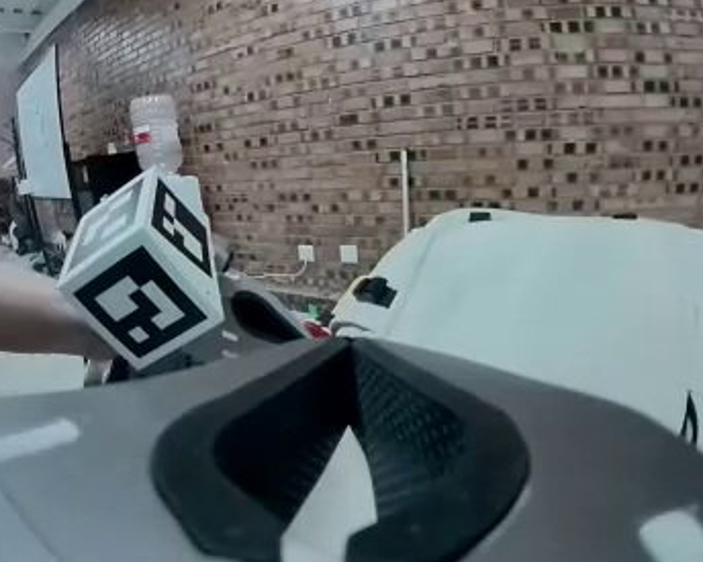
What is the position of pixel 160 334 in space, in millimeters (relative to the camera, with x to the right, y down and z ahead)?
(-104, 34, 161)

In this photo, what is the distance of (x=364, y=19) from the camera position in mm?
965

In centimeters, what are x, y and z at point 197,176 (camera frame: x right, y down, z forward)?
(-91.8, -57.2, 163.1)

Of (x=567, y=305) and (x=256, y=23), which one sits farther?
(x=256, y=23)

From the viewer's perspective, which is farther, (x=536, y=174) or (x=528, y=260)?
(x=536, y=174)

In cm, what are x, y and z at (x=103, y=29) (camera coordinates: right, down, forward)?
(-189.3, -169.1, 139.7)

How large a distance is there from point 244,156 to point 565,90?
4.978 feet

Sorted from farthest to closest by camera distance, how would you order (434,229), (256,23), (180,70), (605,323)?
(180,70) > (256,23) > (434,229) > (605,323)

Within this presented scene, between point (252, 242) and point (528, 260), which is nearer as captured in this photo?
point (528, 260)

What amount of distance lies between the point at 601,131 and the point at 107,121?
9.871 ft

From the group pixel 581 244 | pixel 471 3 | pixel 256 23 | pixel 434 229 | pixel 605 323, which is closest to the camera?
pixel 605 323

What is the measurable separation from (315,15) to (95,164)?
1.518 metres

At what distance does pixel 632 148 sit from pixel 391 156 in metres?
1.011

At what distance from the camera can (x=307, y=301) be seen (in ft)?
5.445

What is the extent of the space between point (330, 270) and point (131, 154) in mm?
1378

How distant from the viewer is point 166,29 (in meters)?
1.252

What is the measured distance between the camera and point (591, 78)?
814 millimetres

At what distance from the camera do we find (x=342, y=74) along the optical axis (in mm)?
1114

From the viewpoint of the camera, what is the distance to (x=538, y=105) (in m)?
0.936

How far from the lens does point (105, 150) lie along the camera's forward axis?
6.088 feet

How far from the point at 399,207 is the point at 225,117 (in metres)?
1.028

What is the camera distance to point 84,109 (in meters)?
1.779

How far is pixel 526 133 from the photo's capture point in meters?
1.008
